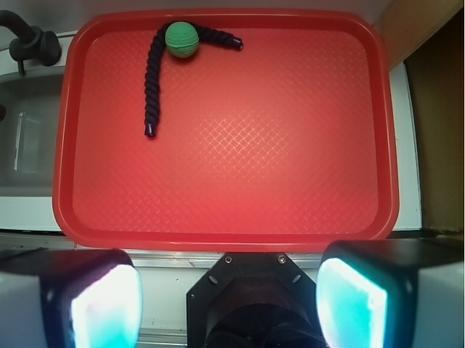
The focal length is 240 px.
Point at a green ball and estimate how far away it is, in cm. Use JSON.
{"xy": [182, 38], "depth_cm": 30.0}
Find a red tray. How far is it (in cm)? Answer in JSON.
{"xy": [232, 235], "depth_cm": 29.1}
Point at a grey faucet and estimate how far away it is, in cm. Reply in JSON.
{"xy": [30, 43], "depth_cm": 29.3}
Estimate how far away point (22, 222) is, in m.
0.316
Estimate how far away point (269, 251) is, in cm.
28.1
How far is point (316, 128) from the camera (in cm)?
30.7
